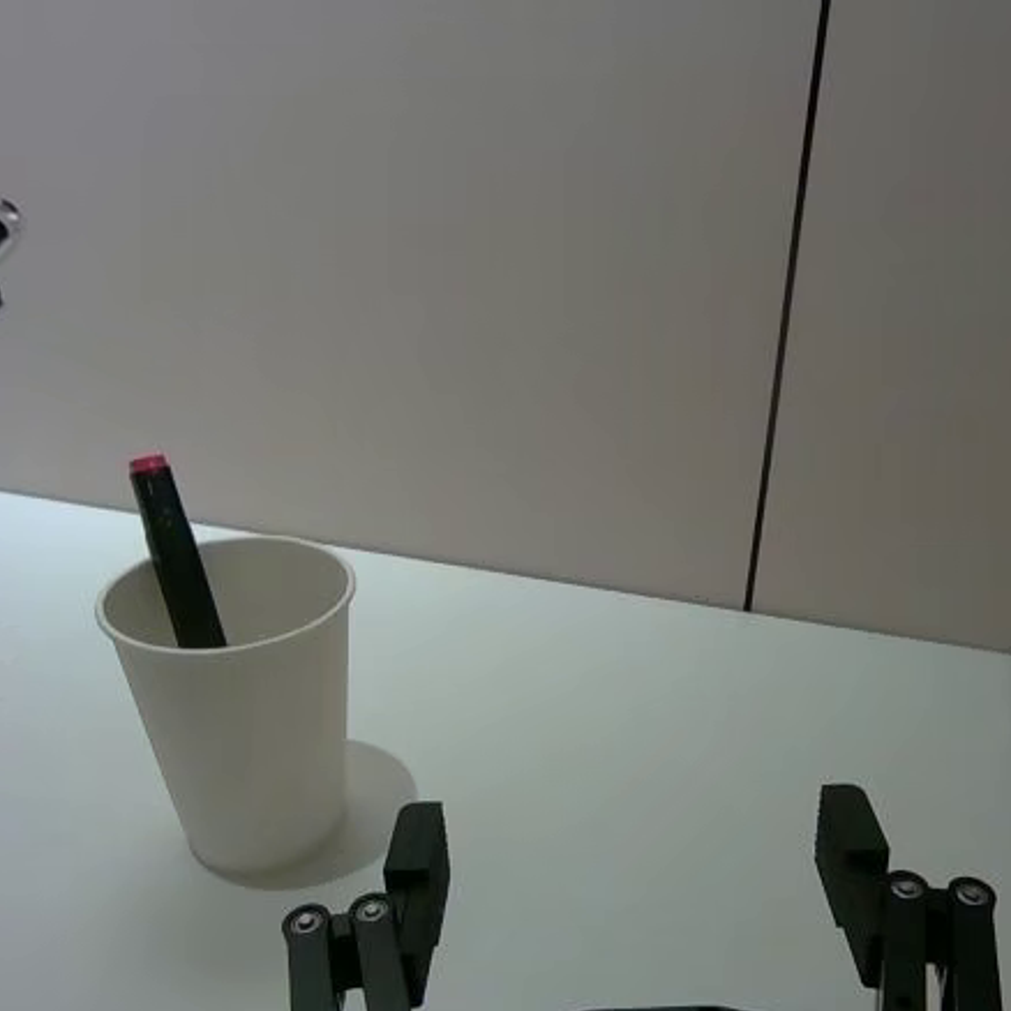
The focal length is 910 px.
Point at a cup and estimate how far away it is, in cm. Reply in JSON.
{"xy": [241, 716], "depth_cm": 31.6}
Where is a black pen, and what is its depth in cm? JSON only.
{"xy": [169, 536], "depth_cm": 33.0}
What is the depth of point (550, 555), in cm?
58.4
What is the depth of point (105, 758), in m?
0.42
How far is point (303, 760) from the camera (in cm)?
34.5
